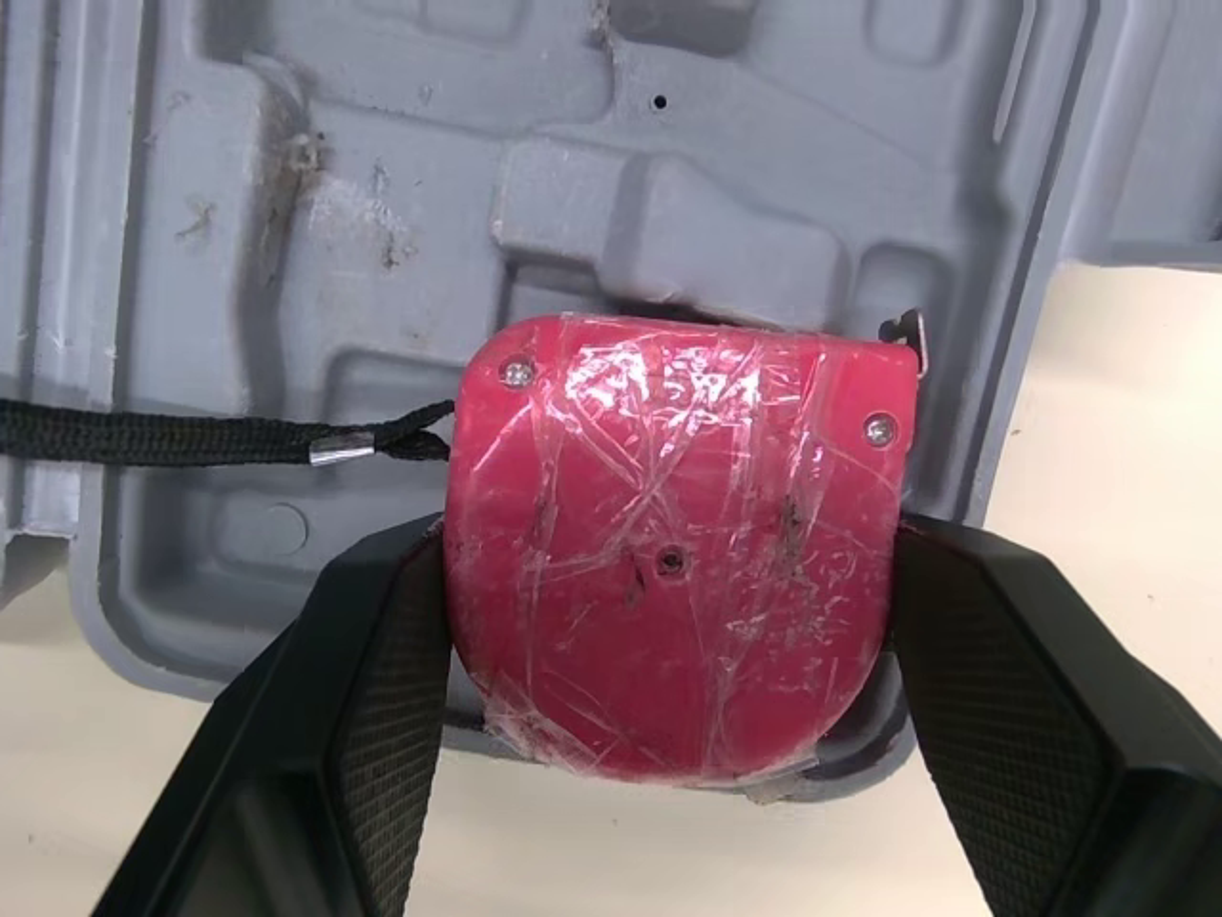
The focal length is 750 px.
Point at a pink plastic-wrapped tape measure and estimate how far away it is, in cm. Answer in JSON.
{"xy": [673, 507], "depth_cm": 8.8}
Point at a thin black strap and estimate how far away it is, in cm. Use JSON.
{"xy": [58, 434], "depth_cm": 9.3}
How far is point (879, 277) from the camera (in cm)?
10.8
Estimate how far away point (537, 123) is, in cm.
10.5
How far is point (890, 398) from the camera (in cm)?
9.3
